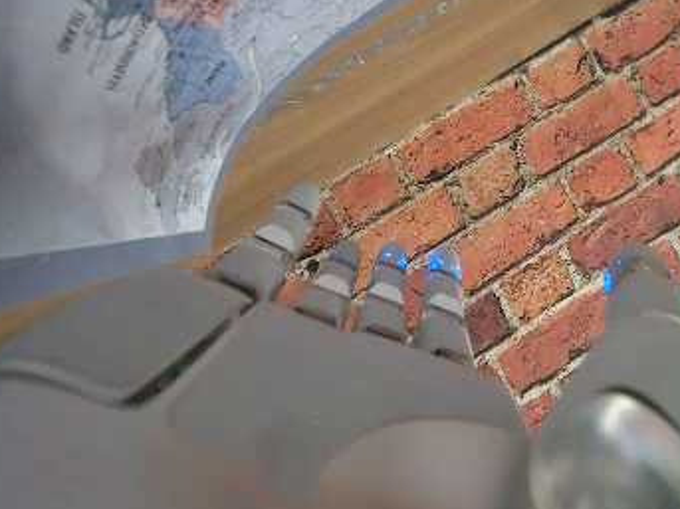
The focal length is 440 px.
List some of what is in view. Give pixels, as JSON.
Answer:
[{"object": "map", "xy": [16, 36]}]

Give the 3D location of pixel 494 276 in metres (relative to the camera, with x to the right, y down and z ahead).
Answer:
(0.202, 0.026, 0.542)

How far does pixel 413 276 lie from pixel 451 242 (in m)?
0.063

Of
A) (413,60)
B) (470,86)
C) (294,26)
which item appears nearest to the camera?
(294,26)

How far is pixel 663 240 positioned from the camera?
518 millimetres

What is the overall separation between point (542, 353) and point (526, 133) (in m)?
0.267

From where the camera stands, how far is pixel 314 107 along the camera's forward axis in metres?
0.335

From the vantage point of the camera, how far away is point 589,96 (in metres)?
0.532

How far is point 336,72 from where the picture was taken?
11.76 inches

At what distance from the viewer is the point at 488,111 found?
1.796ft

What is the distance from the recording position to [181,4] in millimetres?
178

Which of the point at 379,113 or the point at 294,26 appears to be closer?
the point at 294,26

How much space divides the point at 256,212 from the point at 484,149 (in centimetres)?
29.2

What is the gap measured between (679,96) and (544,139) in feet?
0.660

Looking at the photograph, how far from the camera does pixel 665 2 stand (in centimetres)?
52.2

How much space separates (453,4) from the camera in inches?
11.59

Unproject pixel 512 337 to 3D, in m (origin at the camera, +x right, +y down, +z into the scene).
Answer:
(0.224, 0.099, 0.539)

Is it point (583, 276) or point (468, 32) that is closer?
point (468, 32)
